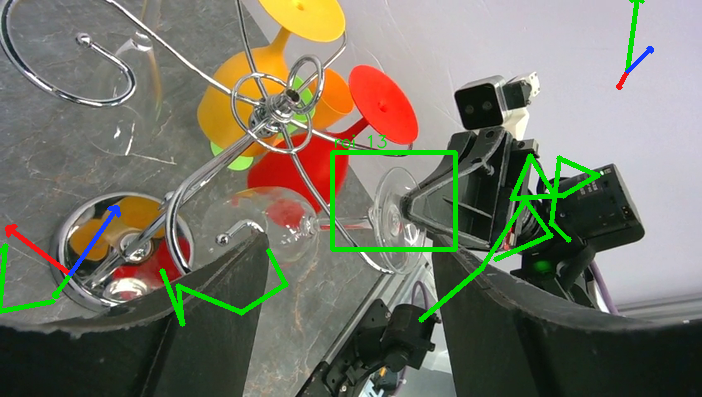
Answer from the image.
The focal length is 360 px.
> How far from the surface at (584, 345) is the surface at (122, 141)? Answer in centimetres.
54.2 centimetres.
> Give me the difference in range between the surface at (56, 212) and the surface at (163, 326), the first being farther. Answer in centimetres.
32.1 centimetres.
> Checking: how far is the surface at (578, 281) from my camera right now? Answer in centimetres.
35.0 centimetres.
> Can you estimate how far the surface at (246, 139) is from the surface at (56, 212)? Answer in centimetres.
31.1 centimetres.
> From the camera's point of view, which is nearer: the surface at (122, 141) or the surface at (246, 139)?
The surface at (246, 139).
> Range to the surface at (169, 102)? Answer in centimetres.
53.4 centimetres.
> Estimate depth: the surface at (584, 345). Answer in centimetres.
5.2 centimetres.
